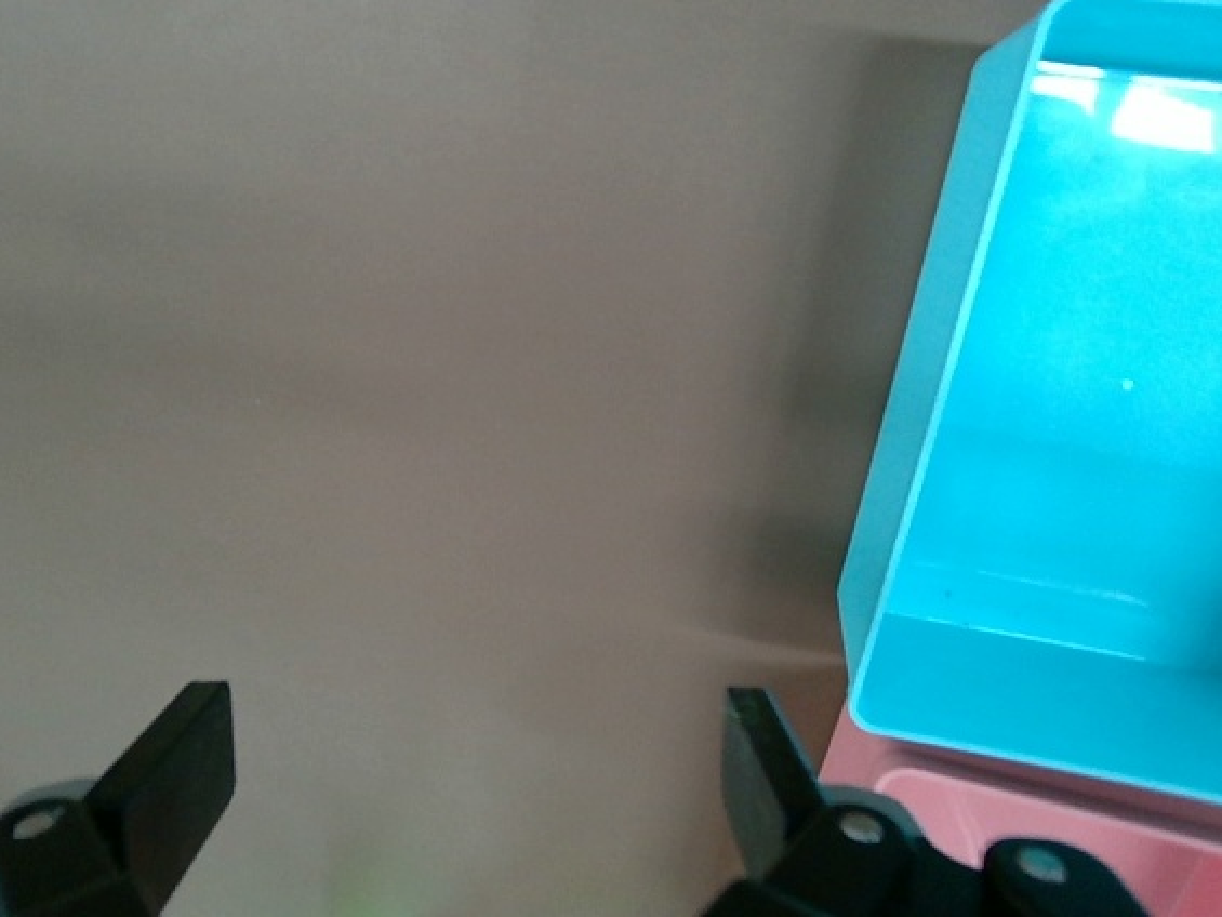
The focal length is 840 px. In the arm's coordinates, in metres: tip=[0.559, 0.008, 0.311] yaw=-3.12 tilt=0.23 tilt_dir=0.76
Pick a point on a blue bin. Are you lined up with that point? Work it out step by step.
Blue bin: at (1034, 591)
Where the gripper would land: (611, 361)
Error right in the picture ≈ 0.235 m
Error up in the picture ≈ -0.125 m
Picture right, in the arm's axes = (cos(yaw), sin(yaw)) = (cos(-3.12), sin(-3.12)) = (-1.000, -0.022)
Picture up, in the arm's axes = (-sin(yaw), cos(yaw)) = (0.022, -1.000)
Move = error right * picture right + error up * picture up = 0.235 * (-1.000, -0.022) + (-0.125) * (0.022, -1.000) = (-0.238, 0.120) m
New position = tip + move = (0.559, 0.008) + (-0.238, 0.120) = (0.321, 0.128) m
Distance to move = sqrt((-0.238)^2 + 0.120^2) = 0.267 m
Lined up (within 0.02 m)? 0.267 >= 0.02, so no
